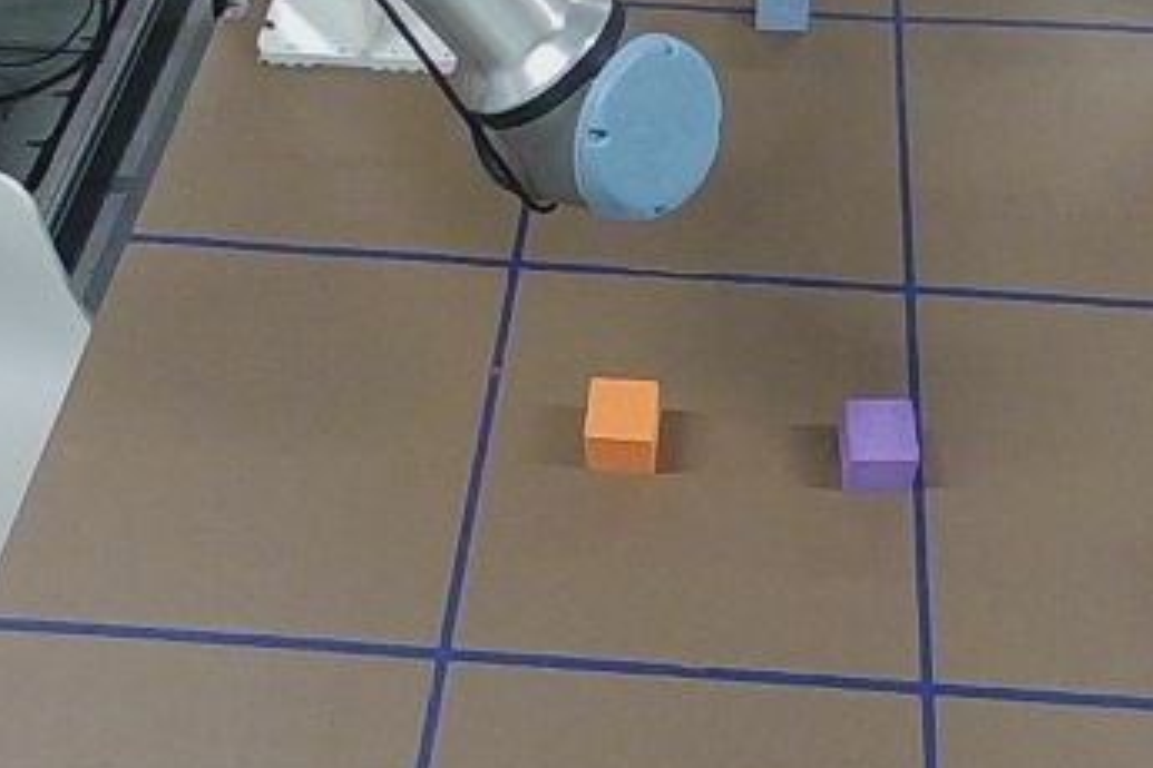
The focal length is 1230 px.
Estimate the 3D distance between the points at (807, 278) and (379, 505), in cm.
46.7
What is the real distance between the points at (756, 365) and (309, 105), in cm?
59.4
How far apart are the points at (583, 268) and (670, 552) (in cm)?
32.1
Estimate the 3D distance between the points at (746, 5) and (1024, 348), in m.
0.535
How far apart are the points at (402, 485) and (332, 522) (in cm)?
6.8
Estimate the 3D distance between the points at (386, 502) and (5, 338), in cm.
81.4
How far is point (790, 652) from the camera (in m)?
1.021
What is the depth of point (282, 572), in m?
1.058
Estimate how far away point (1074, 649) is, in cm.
102.3
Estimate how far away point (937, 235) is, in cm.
127.0
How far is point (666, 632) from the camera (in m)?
1.028
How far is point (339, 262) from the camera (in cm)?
125.2
